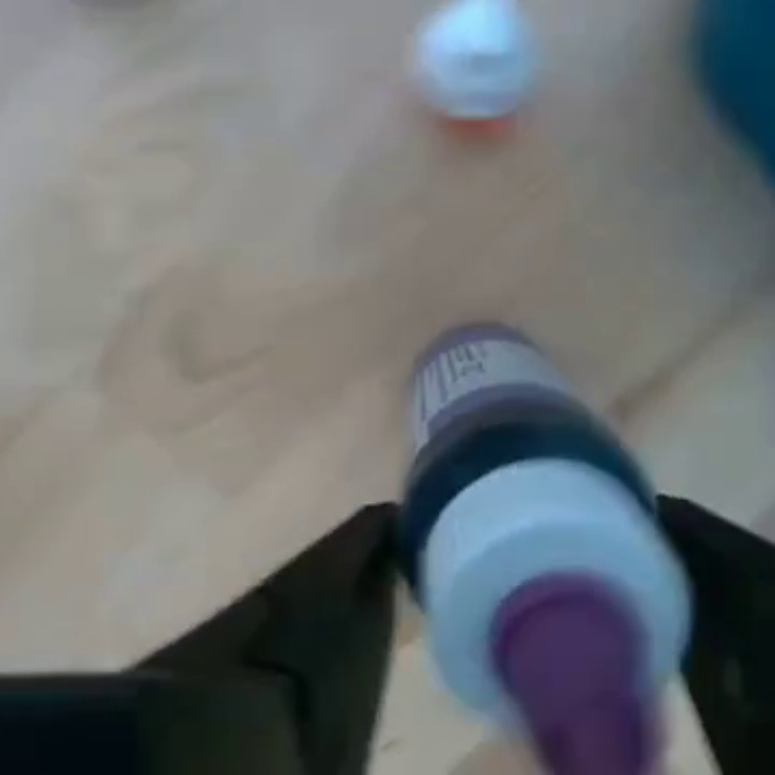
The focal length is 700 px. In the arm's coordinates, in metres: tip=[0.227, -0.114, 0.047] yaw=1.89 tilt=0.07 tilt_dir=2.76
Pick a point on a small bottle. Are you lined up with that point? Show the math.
Small bottle: at (517, 506)
Where the gripper would land: (484, 398)
Offset right in the picture ≈ -0.004 m
Offset up in the picture ≈ 0.018 m (measured in the arm's xy plane; from this camera angle, the point appears below the landing spot)
Picture right, in the arm's axes = (cos(yaw), sin(yaw)) = (cos(1.89), sin(1.89)) = (-0.314, 0.949)
Picture up, in the arm's axes = (-sin(yaw), cos(yaw)) = (-0.949, -0.314)
Move = offset right · picture right + offset up · picture up = -0.004 · (-0.314, 0.949) + 0.018 · (-0.949, -0.314) = (-0.016, -0.009) m
Goal = tip + move = (0.227, -0.114) + (-0.016, -0.009) = (0.211, -0.123) m
Length of the move = √((-0.016)² + (-0.009)²) = 0.018 m
Lined up (within 0.02 m)? 0.018 < 0.02, so yes
